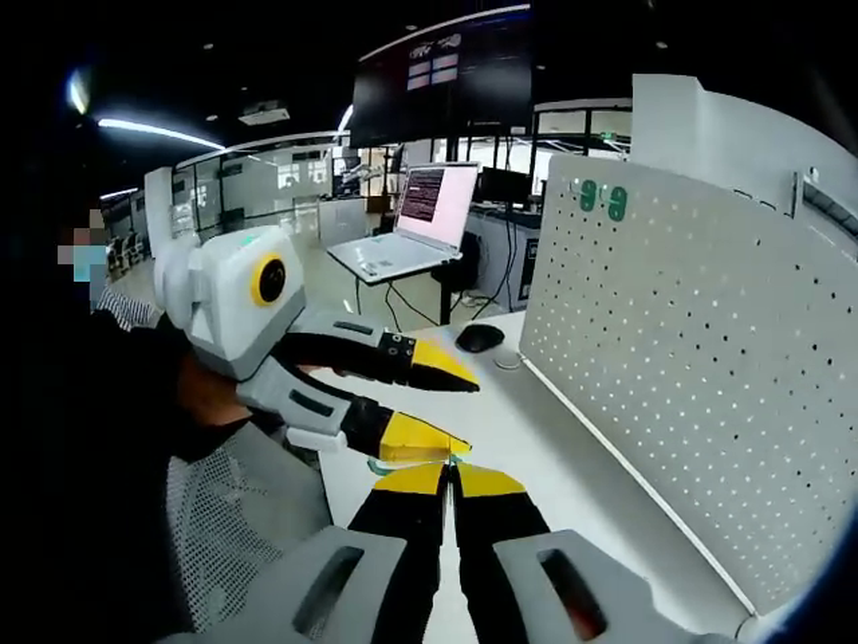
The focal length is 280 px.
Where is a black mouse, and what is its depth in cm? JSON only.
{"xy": [477, 338], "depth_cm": 55.8}
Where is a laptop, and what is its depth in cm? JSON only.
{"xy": [424, 240], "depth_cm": 78.2}
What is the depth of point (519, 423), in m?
0.394
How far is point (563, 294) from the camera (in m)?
0.399
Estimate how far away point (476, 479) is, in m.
0.089
